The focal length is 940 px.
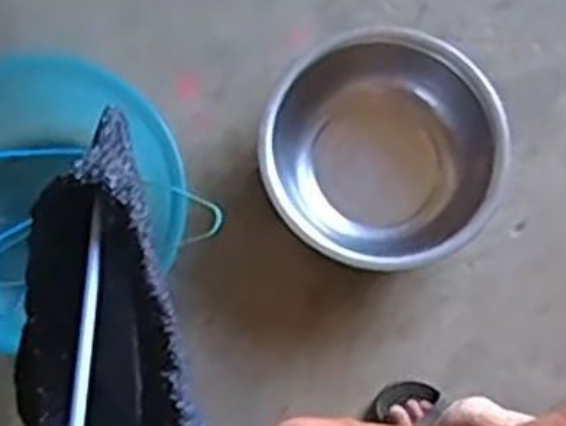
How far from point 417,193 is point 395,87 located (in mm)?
179

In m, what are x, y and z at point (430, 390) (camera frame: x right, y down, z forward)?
(0.210, 0.252, 1.335)

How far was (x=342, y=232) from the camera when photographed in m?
1.336

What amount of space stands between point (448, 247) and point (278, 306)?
0.293 m

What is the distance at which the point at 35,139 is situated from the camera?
4.407 ft

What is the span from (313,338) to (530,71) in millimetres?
550

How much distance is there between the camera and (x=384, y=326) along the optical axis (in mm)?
1402

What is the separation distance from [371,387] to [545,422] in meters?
1.098

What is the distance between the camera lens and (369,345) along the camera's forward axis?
4.588 ft

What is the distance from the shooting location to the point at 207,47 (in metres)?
1.522

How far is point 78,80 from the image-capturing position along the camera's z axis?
4.355 ft

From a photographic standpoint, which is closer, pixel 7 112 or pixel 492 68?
pixel 7 112

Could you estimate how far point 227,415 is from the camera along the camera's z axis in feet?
4.639

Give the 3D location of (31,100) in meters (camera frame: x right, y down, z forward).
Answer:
(-0.352, -0.157, 1.326)

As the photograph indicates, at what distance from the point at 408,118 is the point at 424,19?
20.9 cm

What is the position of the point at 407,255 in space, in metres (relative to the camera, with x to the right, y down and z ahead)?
(0.169, 0.058, 1.281)

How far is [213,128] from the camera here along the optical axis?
58.09 inches

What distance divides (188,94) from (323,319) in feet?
1.396

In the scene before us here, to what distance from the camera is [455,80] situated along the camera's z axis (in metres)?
1.372

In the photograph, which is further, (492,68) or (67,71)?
(492,68)
